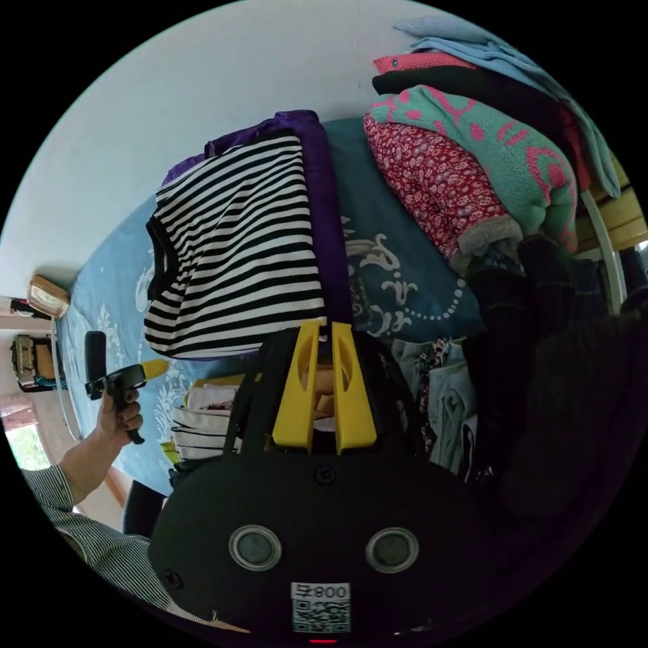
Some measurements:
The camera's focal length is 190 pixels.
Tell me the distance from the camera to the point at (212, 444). 24.9cm
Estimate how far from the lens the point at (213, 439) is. 25.3cm
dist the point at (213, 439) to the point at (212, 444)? 0.9cm
